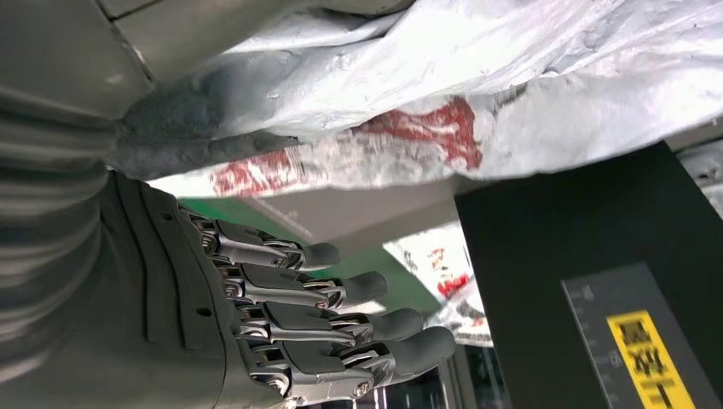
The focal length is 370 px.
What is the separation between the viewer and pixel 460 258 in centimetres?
41.2

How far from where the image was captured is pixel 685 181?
24.4cm
